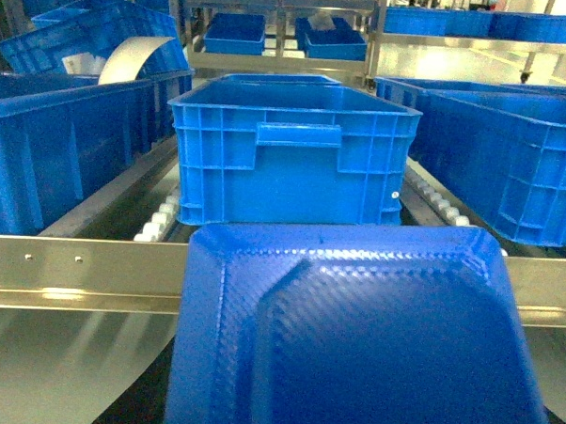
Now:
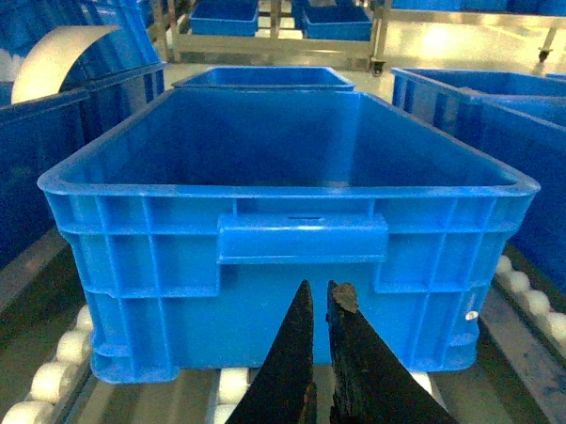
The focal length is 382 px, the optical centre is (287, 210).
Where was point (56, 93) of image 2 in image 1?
[133, 79]
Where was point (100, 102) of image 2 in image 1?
[155, 91]
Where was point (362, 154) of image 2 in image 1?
hidden
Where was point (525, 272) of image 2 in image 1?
[450, 201]
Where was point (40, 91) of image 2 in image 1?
[122, 78]
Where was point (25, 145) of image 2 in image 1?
[118, 110]
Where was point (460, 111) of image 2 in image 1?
[417, 102]
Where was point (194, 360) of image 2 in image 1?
[236, 215]
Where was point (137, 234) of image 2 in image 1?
[215, 130]
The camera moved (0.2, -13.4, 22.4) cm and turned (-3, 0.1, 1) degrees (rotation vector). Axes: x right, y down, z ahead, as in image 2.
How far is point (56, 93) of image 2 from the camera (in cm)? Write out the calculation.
Same point in image 1: (133, 79)
Lens distortion: small
With the camera's turn undone = (133, 79) rotated by (3, -0.1, -1) degrees = (127, 59)
Shift in x = 127 − 56 = 71 px
Pixels from centre = 127 − 287 = -160 px
Depth = (focal length × move right − pixels from centre × move ahead) ÷ shift = (382 × 0.2 − (-160) × 22.4) ÷ 71 = (76.4 − (-3584)) ÷ 71 = 3660.4 ÷ 71 = 51.6 cm
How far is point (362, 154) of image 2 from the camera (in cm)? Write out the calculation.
Same point in image 1: hidden, so can't triangulate
Depth by eye ≈ 59.7 cm
